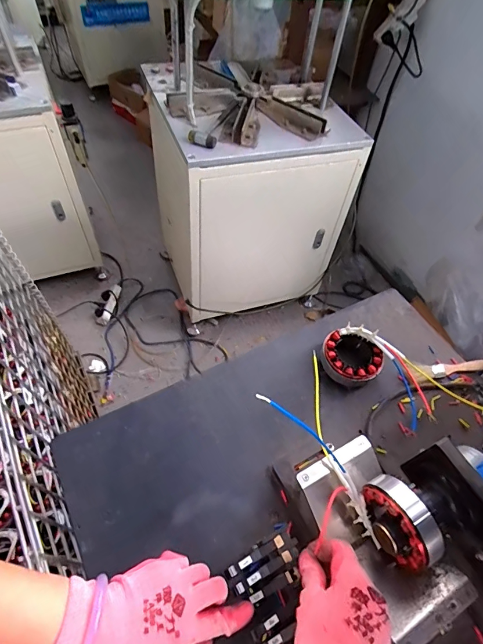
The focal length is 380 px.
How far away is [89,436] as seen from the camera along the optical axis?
0.49 m

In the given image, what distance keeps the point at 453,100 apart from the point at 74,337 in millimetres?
1971

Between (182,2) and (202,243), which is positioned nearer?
(182,2)

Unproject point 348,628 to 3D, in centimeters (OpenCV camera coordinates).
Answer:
(8.0, 23.0, 28.7)

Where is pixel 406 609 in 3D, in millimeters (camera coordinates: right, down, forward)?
(161, 280, 372)

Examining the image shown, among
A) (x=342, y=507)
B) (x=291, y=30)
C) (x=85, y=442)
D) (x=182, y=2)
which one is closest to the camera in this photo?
(x=342, y=507)

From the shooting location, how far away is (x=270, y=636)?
1.259 feet

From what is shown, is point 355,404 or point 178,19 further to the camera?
point 178,19

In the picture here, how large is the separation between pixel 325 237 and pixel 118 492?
1089 millimetres

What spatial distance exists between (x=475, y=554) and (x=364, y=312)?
0.36m

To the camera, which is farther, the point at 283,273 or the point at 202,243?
the point at 283,273

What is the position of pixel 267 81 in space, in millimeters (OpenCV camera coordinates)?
(84, -763, 1214)

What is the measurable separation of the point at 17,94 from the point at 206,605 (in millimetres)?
1409

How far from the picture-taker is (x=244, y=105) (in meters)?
1.07

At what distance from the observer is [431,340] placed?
0.62 metres

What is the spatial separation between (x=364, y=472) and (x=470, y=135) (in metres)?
2.09

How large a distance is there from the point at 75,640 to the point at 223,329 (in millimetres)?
1259

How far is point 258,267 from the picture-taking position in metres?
1.37

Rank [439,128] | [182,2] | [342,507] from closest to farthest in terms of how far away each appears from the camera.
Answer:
[342,507], [182,2], [439,128]

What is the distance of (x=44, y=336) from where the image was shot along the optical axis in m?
1.01

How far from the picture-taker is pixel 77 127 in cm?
131.4

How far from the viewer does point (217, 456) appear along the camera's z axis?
1.635ft

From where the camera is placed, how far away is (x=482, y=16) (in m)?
1.44
